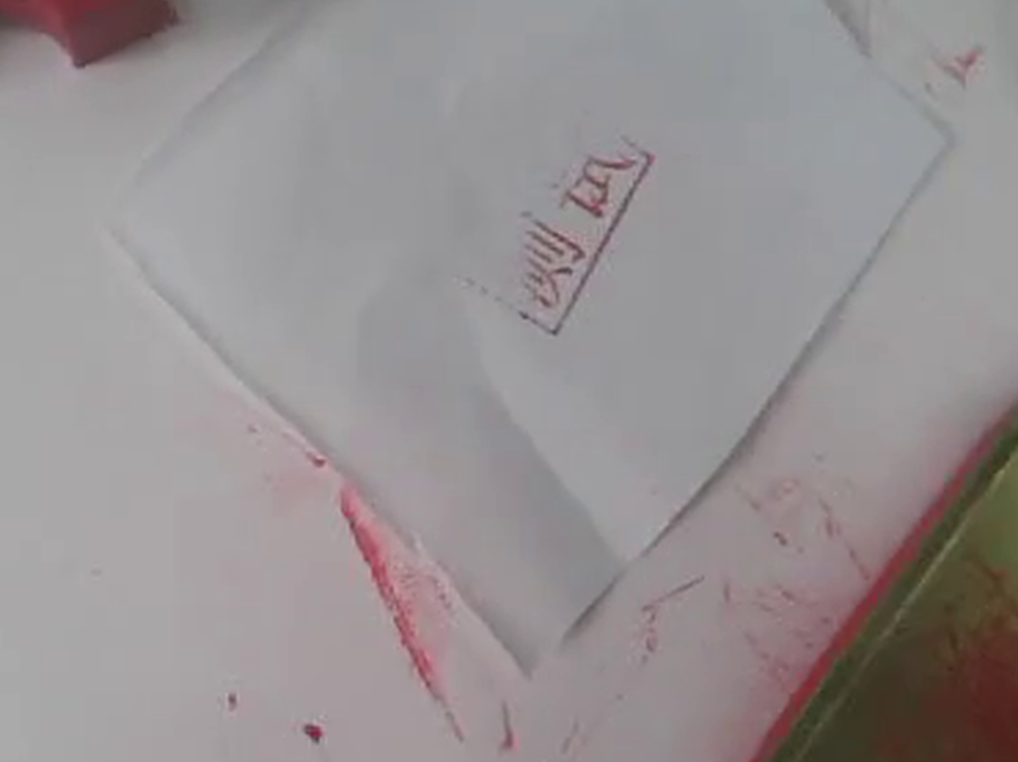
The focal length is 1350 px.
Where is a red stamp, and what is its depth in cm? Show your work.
Position in the image: (565, 240)
Edges: (520, 314), (610, 150)
Span in pixels = √((610 − 520)² + (314 − 150)²) = 187 px
Physical span ≈ 3.6 cm
Distance from the camera = focal length × physical span ÷ span in pixels = 1350 × 3.6 ÷ 187 = 26.0 cm
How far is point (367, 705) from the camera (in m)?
0.23
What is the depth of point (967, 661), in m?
0.26
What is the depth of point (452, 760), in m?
0.24
